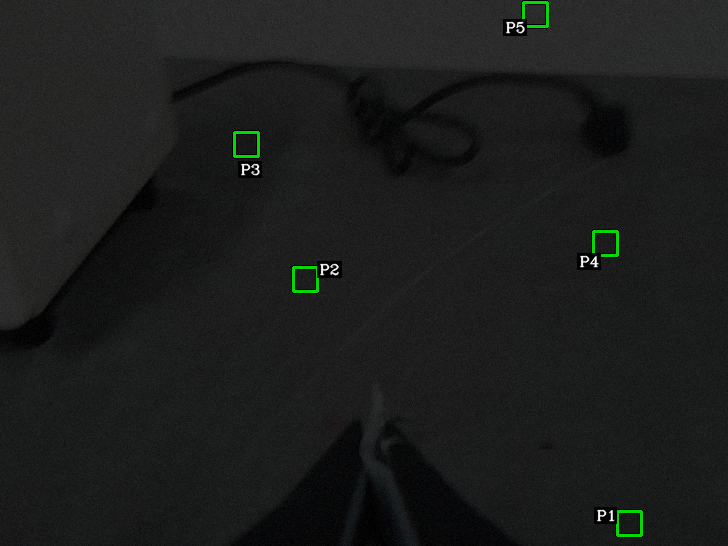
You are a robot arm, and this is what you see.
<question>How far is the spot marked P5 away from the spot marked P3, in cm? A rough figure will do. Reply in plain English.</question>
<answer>A string stretched from the spot marked P5 to the spot marked P3 would measure 33 centimeters.</answer>
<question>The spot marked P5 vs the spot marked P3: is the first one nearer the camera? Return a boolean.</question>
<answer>false</answer>
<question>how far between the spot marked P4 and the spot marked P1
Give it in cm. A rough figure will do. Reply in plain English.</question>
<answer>A straight line from the spot marked P4 to the spot marked P1 would be 21 centimeters long.</answer>
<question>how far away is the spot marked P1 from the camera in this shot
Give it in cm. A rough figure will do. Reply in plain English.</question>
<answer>The estimated depth of the spot marked P1 from the camera is 25 centimeters.</answer>
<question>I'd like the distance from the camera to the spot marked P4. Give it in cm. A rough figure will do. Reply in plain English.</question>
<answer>The depth at the spot marked P4 is 42 centimeters.</answer>
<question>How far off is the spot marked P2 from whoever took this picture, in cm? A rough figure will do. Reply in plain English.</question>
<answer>Looking through the camera, the spot marked P2 is about 39 centimeters away.</answer>
